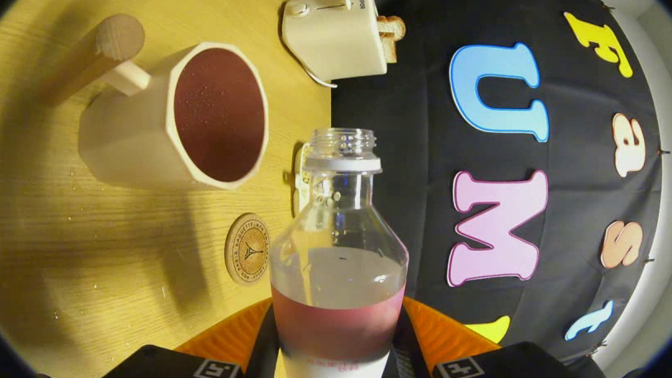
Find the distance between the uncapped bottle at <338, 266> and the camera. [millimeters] 95
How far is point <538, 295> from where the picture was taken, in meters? 0.607
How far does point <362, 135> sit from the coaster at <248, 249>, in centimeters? 20.2
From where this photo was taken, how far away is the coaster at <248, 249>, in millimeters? 251
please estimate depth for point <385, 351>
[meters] 0.107
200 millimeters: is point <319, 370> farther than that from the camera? No.
